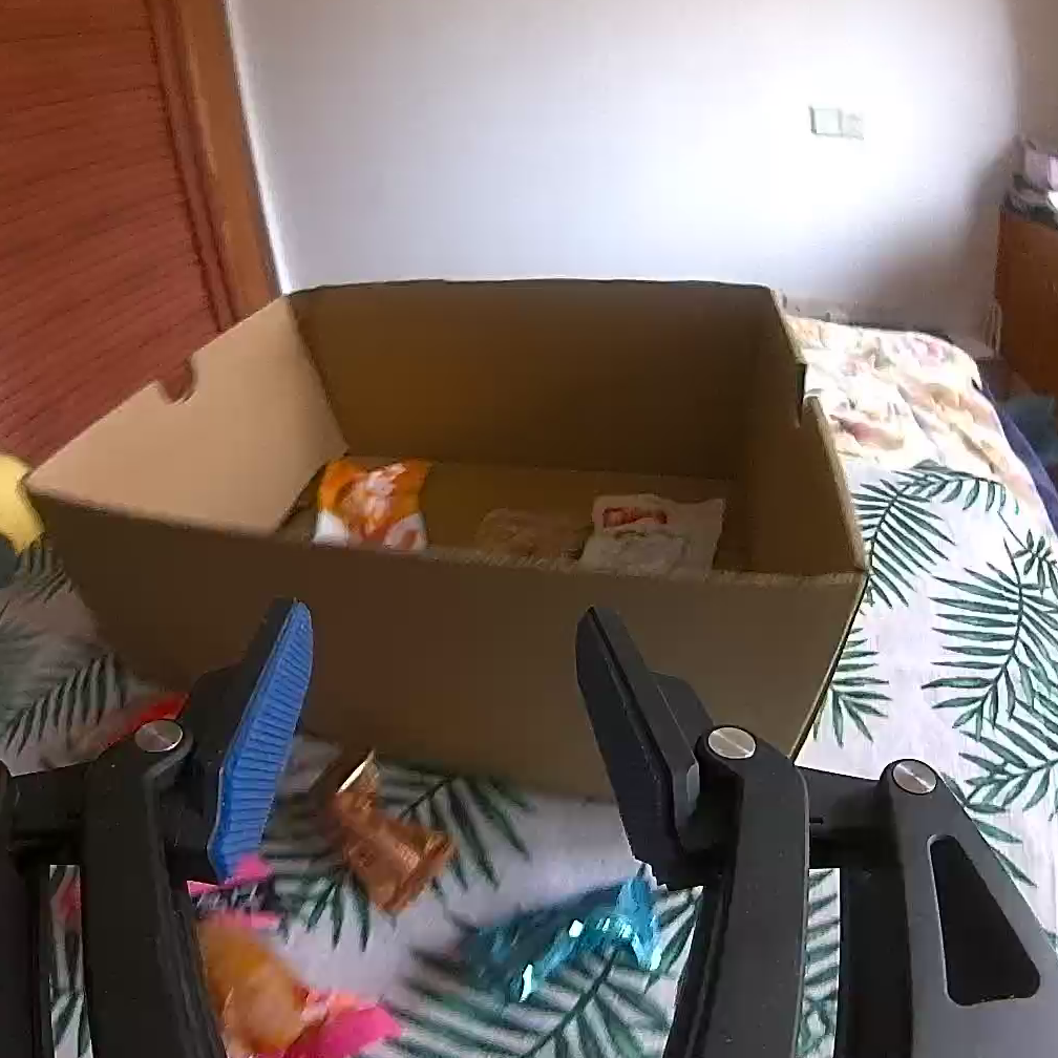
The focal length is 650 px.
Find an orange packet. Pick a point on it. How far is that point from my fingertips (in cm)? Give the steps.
Where the fingertips would meet: pixel (448, 626), depth: about 12.9 cm
Orange packet: pixel (371, 503), depth: about 37.9 cm
Forward = object depth - fingertip depth = 37.9 - 12.9 = 25.0 cm
Right of the fingertips: about -4.3 cm
Down from the fingertips: about -0.4 cm
Distance = sqrt(forward^2 + right^2 + down^2) = sqrt(25.0^2 + (-4.3)^2 + (-0.4)^2) = 25.4 cm
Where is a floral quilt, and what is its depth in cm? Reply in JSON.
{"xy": [891, 380], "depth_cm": 94.9}
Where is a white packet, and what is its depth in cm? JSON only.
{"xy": [655, 534], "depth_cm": 32.9}
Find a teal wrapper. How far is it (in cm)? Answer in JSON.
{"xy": [564, 928], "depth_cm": 15.3}
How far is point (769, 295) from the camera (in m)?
0.307
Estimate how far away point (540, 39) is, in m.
1.644
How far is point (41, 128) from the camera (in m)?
0.807
